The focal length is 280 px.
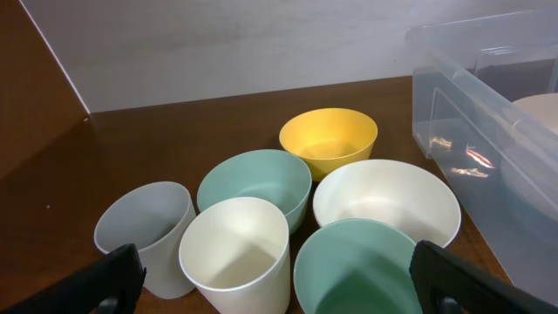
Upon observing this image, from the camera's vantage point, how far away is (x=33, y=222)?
37.4cm

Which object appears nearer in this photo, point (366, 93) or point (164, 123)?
point (366, 93)

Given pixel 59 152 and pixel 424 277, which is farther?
pixel 59 152

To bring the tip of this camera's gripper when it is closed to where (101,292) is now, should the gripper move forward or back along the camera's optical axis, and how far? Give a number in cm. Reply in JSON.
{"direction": "back", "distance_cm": 2.1}

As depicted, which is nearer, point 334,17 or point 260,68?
point 334,17

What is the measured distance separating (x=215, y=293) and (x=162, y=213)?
12.8 cm

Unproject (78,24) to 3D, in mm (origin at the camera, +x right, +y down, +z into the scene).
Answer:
(-405, -267, 561)

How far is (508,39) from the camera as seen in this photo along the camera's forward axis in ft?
1.103

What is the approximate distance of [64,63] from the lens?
0.610 metres

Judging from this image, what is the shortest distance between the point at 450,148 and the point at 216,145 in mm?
328

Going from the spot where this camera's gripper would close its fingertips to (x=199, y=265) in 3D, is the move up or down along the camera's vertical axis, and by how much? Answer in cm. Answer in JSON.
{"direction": "down", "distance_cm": 4.3}

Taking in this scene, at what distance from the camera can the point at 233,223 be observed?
0.744 ft

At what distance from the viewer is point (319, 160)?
307 millimetres

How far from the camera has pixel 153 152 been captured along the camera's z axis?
1.563ft

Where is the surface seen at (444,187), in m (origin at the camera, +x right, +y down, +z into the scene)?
(0.144, 0.026, 0.247)

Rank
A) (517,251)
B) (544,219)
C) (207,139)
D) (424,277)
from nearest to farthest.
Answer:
(424,277)
(544,219)
(517,251)
(207,139)

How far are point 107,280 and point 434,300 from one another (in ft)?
0.308

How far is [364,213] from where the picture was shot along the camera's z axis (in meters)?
0.293

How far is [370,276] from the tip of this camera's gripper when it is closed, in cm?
14.3

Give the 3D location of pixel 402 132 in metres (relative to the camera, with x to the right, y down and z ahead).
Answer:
(0.176, -0.037, 0.407)

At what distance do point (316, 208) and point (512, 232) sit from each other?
0.147m

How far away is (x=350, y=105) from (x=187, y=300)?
1.288 ft

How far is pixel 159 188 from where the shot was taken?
0.830 feet

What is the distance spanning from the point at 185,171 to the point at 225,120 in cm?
14.9

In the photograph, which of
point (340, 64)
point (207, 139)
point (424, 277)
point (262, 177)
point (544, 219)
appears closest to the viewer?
point (424, 277)

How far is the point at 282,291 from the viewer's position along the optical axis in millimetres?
193

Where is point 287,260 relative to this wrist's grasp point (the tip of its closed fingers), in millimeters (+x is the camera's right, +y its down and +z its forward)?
(6, 35, 94)
